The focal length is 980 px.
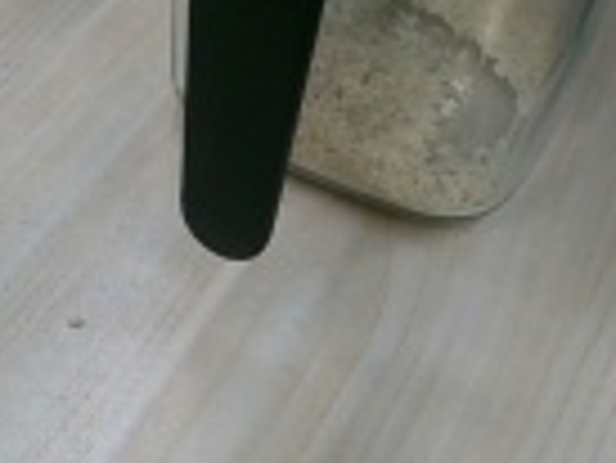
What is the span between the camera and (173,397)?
16.2 cm

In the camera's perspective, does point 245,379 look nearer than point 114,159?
Yes

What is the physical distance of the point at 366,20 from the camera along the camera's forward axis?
159 millimetres

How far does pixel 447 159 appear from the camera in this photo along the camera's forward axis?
17.6cm

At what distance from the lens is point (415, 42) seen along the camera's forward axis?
160 mm

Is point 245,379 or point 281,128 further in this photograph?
point 245,379

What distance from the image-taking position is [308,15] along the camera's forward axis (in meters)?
0.127

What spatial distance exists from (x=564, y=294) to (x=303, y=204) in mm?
52

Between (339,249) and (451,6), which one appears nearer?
(451,6)

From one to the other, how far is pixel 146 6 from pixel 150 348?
9.1 cm

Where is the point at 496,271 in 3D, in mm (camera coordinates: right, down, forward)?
(35, 8, 186)

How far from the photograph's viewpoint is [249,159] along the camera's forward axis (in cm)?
14.4

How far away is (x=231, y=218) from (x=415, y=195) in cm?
4.4

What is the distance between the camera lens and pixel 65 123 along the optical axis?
19.9cm

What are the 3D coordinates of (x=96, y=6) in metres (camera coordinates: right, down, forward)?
(-0.048, -0.051, 0.223)

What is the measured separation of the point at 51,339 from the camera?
16.6 centimetres

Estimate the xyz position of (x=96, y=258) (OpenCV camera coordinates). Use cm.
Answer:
(-3.9, 0.5, 17.8)

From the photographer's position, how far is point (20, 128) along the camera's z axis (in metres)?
0.197

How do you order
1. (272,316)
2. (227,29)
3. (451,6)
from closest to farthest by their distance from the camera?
(227,29) < (451,6) < (272,316)

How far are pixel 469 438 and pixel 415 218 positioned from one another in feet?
0.157

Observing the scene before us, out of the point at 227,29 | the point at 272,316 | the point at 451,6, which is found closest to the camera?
the point at 227,29

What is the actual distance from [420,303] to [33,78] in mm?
95
